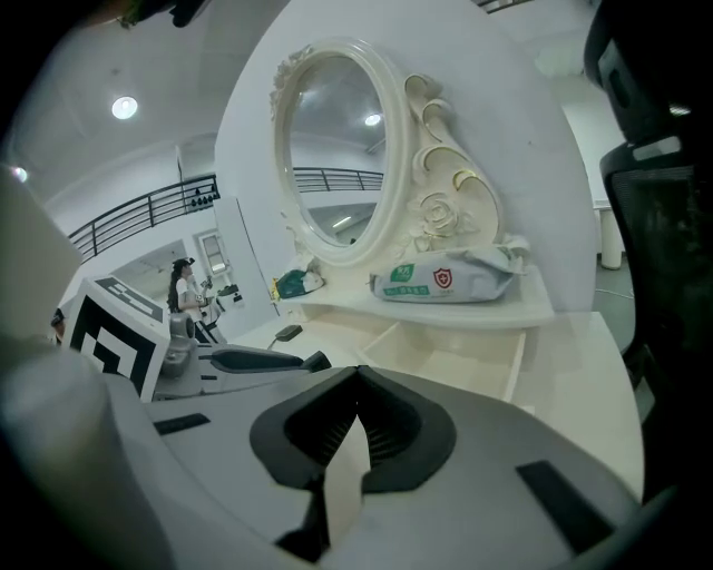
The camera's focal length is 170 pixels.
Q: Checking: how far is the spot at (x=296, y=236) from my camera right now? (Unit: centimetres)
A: 59.4 centimetres
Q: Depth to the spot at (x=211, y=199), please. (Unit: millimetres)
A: 2672 millimetres
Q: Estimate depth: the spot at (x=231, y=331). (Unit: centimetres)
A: 138.1 centimetres
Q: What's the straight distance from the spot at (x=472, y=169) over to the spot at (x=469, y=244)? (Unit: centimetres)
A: 10.7 centimetres
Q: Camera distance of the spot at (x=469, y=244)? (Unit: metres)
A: 0.223 metres
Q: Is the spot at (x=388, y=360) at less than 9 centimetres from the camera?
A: No
